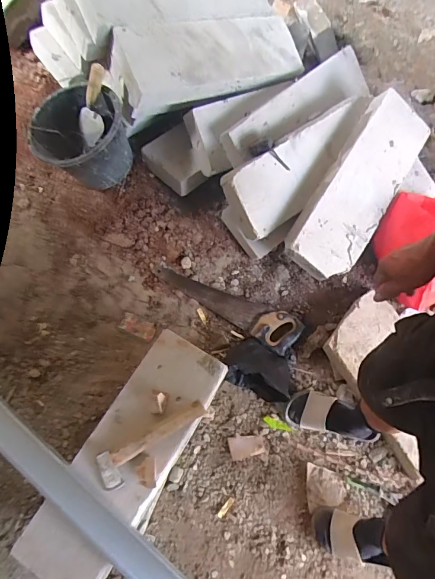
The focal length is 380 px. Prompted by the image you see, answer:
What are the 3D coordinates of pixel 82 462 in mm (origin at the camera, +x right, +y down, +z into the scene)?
(-306, 392, 857)

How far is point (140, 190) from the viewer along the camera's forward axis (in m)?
1.22

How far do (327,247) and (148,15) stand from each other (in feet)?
2.68

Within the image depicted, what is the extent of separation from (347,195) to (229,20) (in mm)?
654

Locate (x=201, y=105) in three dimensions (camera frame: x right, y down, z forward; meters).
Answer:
(-0.049, -0.551, 1.130)

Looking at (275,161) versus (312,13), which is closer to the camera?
(275,161)

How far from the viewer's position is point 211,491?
1.06m

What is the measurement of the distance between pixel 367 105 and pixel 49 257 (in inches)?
43.91

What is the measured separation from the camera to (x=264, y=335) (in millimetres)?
1184

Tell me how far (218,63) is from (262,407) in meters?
1.03

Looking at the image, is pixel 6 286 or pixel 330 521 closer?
pixel 330 521

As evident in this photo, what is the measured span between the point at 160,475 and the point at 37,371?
54.8cm

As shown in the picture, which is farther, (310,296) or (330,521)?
(310,296)

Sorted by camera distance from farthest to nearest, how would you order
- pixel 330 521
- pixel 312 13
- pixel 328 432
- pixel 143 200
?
pixel 312 13, pixel 143 200, pixel 328 432, pixel 330 521

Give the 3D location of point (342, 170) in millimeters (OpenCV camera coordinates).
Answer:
(342, -328, 1040)

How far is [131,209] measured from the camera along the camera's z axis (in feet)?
4.00

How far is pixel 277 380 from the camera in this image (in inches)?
41.47

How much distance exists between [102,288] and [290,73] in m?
0.92

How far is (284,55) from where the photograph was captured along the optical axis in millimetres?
1215

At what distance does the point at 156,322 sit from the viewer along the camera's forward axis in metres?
1.22

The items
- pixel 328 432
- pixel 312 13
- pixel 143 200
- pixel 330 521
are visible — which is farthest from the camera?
pixel 312 13

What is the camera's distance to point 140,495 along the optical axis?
85.1cm

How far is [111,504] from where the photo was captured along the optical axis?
2.739 ft
